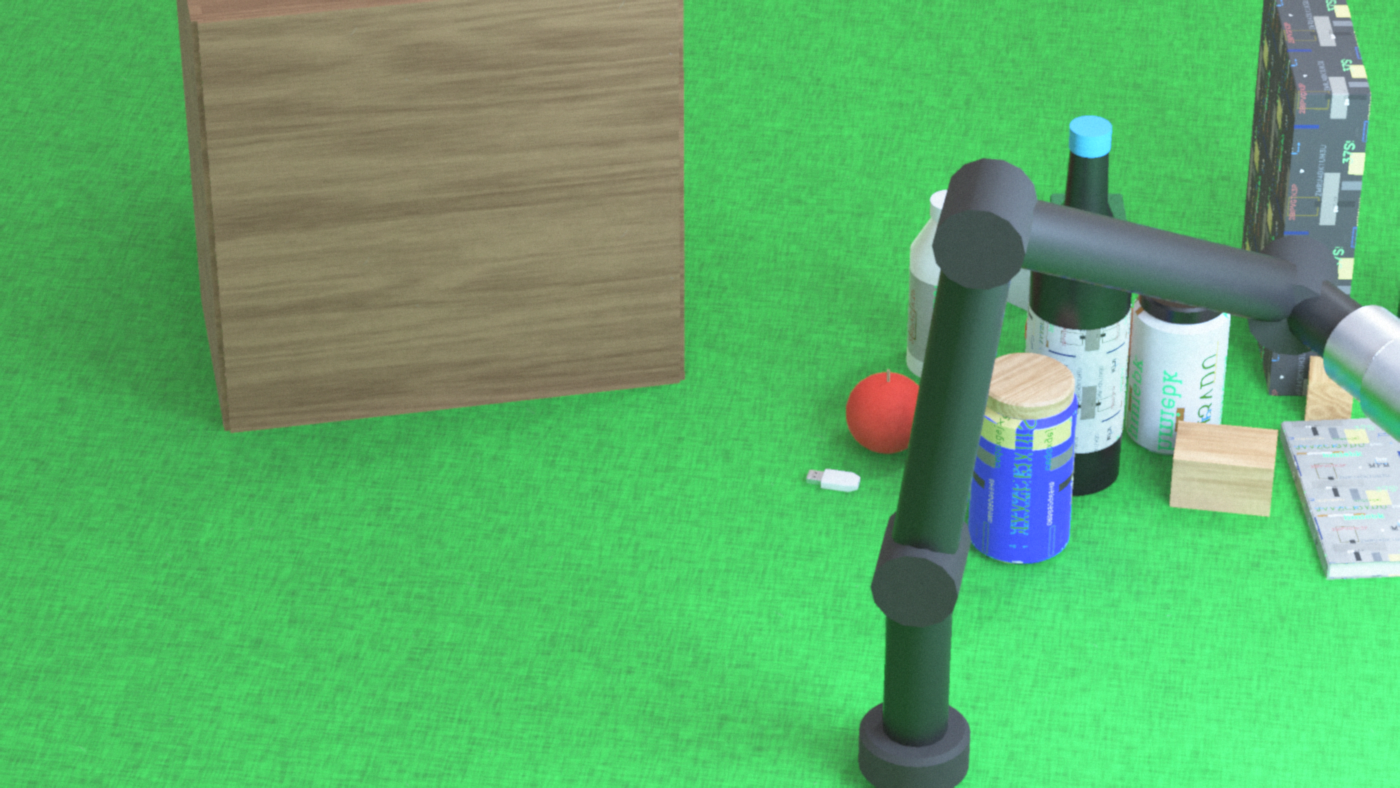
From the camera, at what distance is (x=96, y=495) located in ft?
9.99

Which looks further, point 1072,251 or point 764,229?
point 764,229

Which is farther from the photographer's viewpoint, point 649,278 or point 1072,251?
point 649,278

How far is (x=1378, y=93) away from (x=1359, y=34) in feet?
0.35

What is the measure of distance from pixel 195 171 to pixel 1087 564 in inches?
29.59

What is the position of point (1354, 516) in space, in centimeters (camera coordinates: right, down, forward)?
(48.7, 9.1, 299.8)

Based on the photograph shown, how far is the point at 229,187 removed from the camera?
2993 millimetres

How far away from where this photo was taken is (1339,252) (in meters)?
3.08

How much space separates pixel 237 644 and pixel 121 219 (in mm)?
599

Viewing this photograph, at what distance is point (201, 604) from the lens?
293.4 centimetres

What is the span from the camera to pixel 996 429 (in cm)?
290.7

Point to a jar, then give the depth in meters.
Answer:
(1174, 370), 3.037 meters

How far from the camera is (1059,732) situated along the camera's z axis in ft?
9.22

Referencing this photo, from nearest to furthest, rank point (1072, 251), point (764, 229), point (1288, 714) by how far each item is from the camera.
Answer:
point (1072, 251), point (1288, 714), point (764, 229)

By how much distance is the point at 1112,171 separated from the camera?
3.44 metres

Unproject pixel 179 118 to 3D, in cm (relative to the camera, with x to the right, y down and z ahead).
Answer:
(-45.3, -24.0, 351.2)

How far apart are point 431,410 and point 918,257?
0.40 m

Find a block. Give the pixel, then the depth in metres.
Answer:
[1223,468], 3.006 metres

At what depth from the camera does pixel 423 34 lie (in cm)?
295.3
